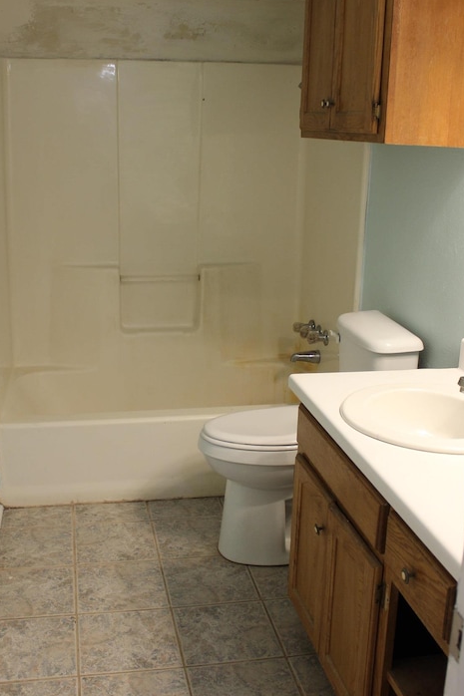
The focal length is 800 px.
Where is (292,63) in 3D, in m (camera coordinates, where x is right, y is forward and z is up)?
(0.29, 3.74, 1.36)

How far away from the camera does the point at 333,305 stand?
344 cm

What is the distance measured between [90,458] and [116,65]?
1778 millimetres

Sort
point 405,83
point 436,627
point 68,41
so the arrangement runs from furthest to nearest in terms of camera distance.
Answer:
1. point 68,41
2. point 405,83
3. point 436,627

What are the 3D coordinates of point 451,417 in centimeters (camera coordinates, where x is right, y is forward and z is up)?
(57, 211, -18)

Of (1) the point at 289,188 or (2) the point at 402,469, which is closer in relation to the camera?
(2) the point at 402,469

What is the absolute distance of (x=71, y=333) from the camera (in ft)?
12.7

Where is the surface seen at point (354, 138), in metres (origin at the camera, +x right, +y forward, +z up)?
(0.37, 2.37, 0.63)

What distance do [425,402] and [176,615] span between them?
1052mm

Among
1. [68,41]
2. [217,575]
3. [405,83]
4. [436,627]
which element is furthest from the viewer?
[68,41]

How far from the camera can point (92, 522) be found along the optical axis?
10.1ft

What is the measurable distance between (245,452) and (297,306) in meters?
1.52

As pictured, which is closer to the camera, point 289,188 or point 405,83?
point 405,83

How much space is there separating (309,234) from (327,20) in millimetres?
1369

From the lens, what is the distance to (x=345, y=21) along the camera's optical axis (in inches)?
94.0

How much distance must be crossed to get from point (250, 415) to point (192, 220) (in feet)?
4.24

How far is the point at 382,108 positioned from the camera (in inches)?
85.6

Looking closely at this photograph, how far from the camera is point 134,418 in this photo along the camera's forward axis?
10.5 ft

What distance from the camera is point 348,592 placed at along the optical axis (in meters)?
1.90

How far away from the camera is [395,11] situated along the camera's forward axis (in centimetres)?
208

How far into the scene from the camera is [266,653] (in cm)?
236

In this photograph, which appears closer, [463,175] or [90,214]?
[463,175]

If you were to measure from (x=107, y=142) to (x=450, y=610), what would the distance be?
281 cm
